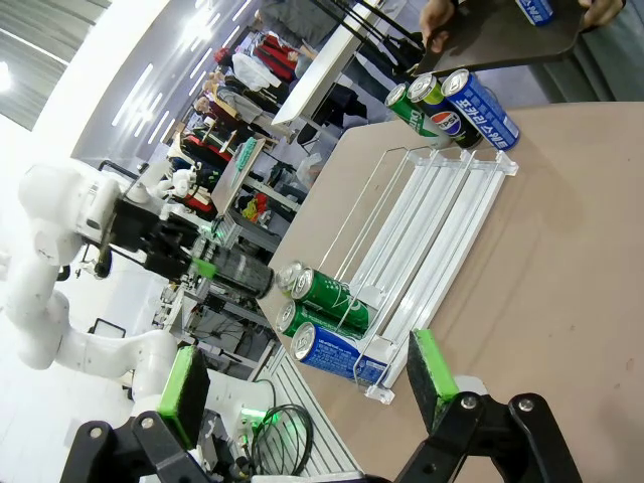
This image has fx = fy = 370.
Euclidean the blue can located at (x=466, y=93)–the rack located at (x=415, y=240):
244 mm
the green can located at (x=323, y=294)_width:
49 mm
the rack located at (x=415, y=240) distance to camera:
572 mm
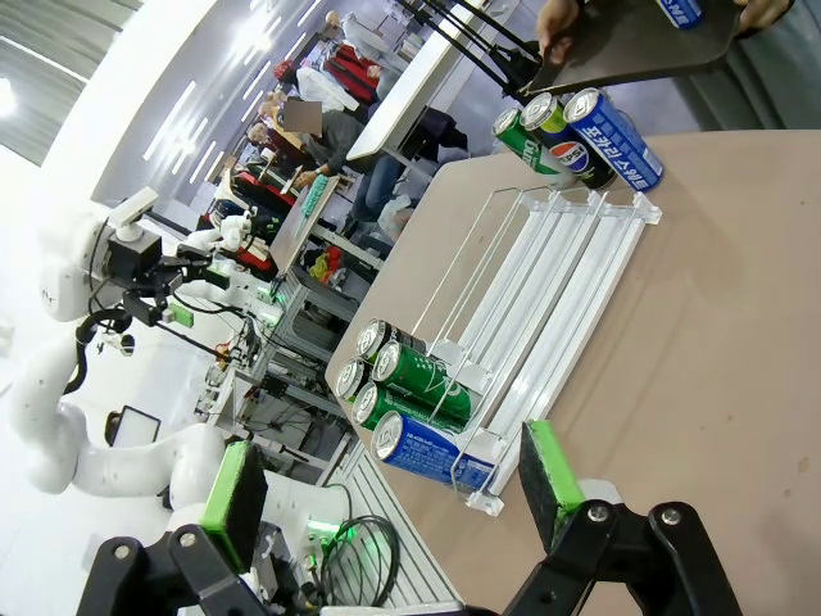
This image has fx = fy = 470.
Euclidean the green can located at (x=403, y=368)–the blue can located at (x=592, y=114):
337 mm
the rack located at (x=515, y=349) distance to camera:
561 mm
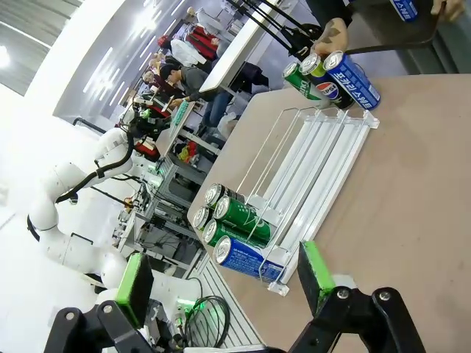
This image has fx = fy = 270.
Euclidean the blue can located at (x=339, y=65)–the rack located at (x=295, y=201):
290 mm
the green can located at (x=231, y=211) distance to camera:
502 mm
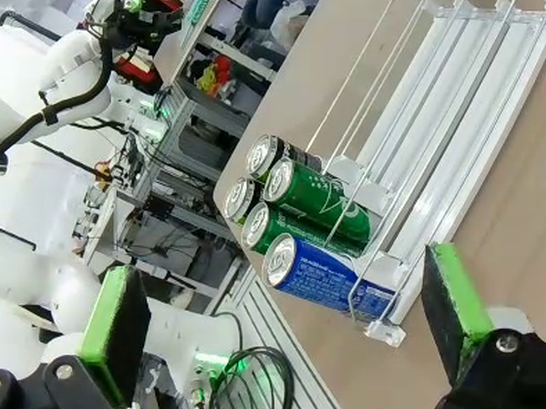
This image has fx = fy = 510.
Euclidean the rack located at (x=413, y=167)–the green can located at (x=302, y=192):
142 mm
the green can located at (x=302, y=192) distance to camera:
506 mm
